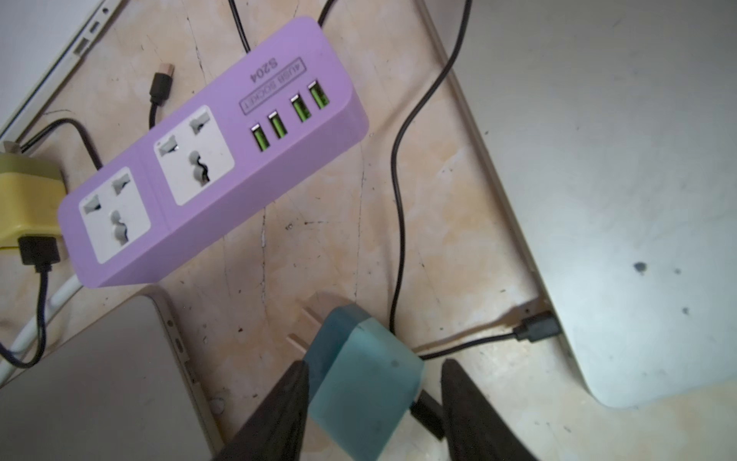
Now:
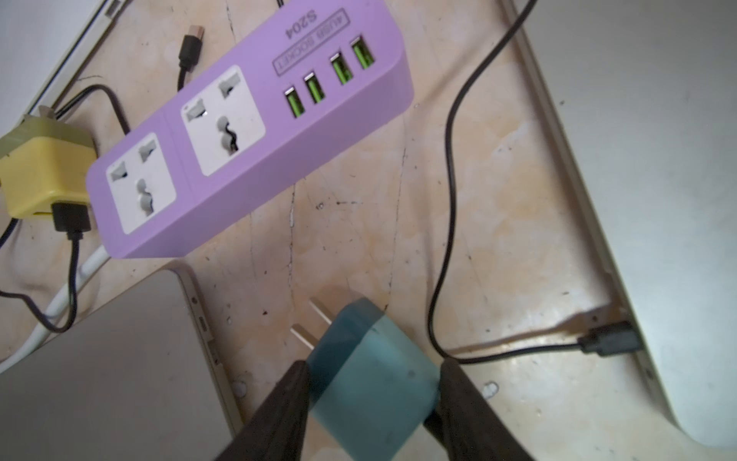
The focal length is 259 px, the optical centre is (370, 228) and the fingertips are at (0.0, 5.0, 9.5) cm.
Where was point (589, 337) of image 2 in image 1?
[521, 326]
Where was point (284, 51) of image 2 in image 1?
[249, 93]
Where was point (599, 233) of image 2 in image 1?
[523, 240]
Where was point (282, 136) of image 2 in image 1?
[250, 167]
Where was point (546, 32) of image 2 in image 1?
[470, 75]
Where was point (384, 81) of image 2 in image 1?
[337, 119]
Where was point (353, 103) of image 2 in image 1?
[312, 138]
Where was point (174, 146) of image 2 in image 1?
[148, 179]
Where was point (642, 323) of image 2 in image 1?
[558, 311]
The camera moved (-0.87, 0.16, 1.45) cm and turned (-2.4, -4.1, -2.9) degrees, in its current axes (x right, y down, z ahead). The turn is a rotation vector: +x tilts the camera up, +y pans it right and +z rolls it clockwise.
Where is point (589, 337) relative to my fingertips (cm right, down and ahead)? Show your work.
Match in image 1: (521, 326)
Lens distortion: small
Corrected for the turn = (521, 326) rotated by (2.4, 4.1, 2.9) degrees = (539, 326)
Disparity in x = 539 - 589 = -50 px
Pixels from centre = 539 - 370 = 169 px
Depth = (focal length * move right - pixels from centre * move ahead) / disparity = (259 * (-0.87) - 169 * 1.45) / (-50) = (-225.33 - 245.05) / (-50) = -470.38 / (-50) = 9.4 cm
Right of the camera: about 8.0 cm
Down from the camera: about 3.7 cm
From the fingertips = (right, down, depth) - fingertips = (8.0, 3.7, 9.4) - (0.0, 5.0, 9.5) = (8.0, -1.3, -0.1) cm
Between the fingers? no
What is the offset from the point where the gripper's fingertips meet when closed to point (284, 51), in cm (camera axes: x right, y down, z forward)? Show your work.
Match in image 1: (249, 93)
Lens distortion: small
Corrected for the turn = (249, 93) rotated by (2.4, 4.1, 2.9) degrees = (275, 78)
Disparity in y = 78 - 51 = 27 px
Pixels from centre = 78 - 228 = -150 px
Depth = (focal length * move down - pixels from centre * move ahead) / disparity = (259 * 0.16 - (-150) * 1.45) / 27 = (41.44 - (-217.5)) / 27 = 258.94 / 27 = 9.6 cm
Right of the camera: about -3.2 cm
Down from the camera: about -6.1 cm
From the fingertips = (right, down, depth) - fingertips = (-3.2, -6.1, 9.6) - (0.0, 5.0, 9.5) = (-3.2, -11.1, 0.1) cm
Between the fingers? no
